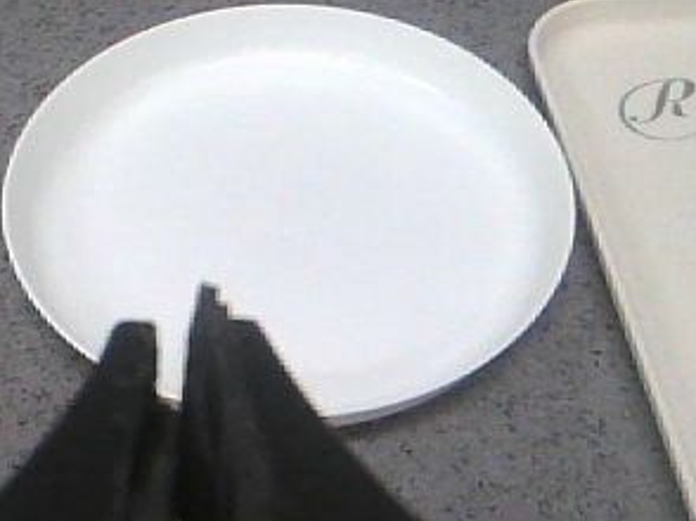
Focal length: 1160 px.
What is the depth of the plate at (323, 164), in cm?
37.3
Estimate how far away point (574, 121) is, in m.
0.418
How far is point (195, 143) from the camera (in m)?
0.423
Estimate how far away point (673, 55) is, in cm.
43.9
